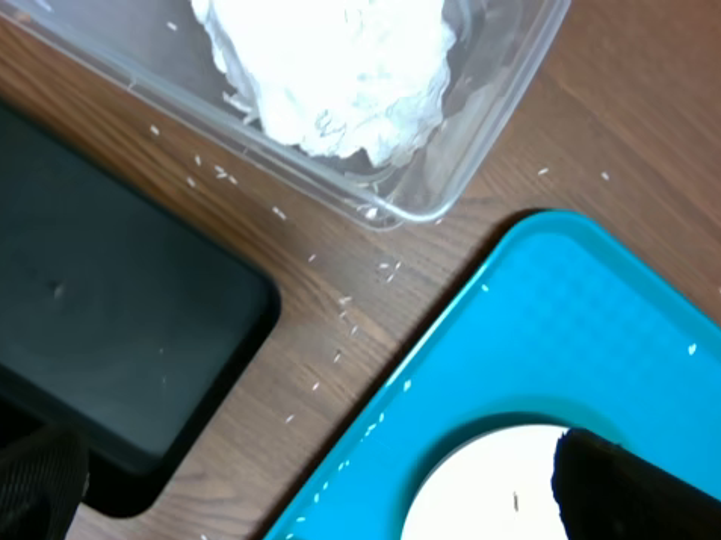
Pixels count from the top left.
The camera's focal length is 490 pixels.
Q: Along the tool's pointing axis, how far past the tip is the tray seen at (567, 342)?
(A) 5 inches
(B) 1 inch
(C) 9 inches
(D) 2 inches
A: C
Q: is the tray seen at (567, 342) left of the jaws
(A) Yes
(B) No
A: B
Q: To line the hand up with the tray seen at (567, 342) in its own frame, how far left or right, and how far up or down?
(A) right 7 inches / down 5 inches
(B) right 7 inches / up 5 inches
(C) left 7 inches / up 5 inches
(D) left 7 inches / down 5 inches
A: A
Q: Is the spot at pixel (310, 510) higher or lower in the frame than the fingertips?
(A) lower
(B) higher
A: A
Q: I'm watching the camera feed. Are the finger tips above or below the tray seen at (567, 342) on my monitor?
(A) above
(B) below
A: B
